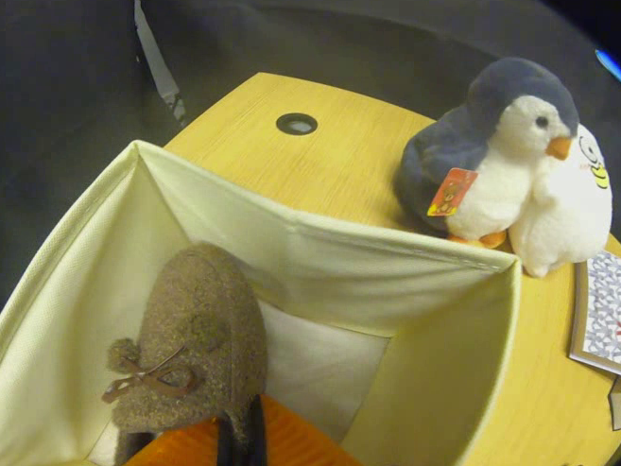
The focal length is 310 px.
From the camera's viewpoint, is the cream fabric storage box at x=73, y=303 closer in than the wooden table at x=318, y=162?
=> yes
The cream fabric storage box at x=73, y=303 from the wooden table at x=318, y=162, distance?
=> 0.344 m
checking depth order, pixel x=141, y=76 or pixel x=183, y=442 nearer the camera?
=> pixel x=183, y=442
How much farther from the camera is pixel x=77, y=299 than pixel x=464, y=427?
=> 0.027 m
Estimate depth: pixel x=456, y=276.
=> 0.141 m
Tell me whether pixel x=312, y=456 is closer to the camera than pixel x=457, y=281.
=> yes
